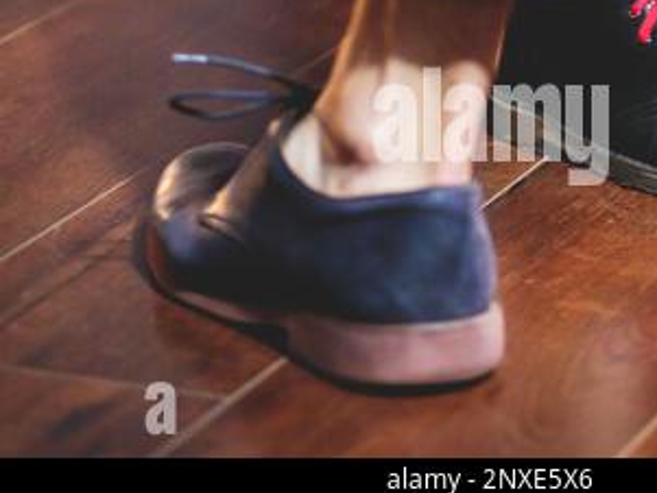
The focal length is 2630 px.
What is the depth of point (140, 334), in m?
1.741
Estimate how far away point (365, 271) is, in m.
1.656
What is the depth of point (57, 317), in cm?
176.7
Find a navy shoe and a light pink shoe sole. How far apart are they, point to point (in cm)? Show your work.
Navy shoe: at (328, 258), depth ≈ 167.0 cm
Light pink shoe sole: at (367, 341), depth ≈ 166.0 cm
Difference across the image ≈ 5.8 cm
Depth difference = 167.0 - 166.0 = 1.0 cm
Straight-line distance = √(difference across the image² + depth difference²) = √(5.8² + 1.0²) = 5.9 cm
